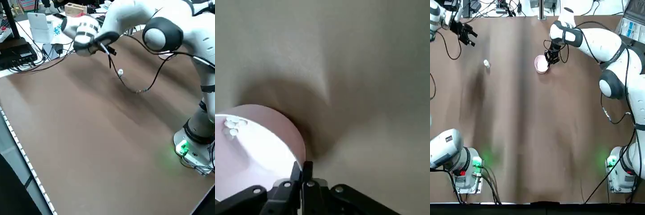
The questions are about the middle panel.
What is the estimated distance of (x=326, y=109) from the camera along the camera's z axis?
0.157 meters

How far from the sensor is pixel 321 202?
8.3 centimetres

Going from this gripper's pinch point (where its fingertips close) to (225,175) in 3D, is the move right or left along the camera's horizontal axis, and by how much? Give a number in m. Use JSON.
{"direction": "left", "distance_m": 0.087}

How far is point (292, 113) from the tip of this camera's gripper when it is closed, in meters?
0.053

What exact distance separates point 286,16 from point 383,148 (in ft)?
0.454

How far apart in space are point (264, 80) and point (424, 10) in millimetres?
131

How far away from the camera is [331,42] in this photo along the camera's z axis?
12.9cm

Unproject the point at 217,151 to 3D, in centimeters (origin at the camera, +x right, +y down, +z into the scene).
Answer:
(-11.0, 4.6, 17.5)

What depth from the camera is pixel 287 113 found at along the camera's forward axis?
6.72 inches

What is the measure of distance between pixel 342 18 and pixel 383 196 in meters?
0.182

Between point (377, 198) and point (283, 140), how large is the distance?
0.443ft

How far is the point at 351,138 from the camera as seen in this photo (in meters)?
0.165

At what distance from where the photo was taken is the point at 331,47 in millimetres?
131

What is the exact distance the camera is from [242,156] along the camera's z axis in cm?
19.5

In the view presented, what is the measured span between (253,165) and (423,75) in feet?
0.633

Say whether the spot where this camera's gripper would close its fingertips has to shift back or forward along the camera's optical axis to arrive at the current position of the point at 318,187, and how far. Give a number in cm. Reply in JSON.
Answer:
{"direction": "back", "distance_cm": 5.0}

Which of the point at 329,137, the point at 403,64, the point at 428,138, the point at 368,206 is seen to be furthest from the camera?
the point at 329,137

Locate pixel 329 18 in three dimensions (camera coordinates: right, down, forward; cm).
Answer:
(0.5, -6.3, 12.2)

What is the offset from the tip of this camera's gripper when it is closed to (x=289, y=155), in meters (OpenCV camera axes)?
(-0.020, -0.003, 0.032)

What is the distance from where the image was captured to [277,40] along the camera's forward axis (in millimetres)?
139

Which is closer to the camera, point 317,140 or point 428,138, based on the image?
point 428,138

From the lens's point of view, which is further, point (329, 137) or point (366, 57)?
point (329, 137)

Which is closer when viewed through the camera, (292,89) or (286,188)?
(286,188)

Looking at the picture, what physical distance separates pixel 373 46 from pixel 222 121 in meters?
0.154

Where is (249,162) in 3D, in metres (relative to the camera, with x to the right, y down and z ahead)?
(-0.086, 0.065, 0.199)

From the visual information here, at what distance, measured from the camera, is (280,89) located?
0.159 meters

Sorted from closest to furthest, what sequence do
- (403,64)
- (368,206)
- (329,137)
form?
(368,206)
(403,64)
(329,137)
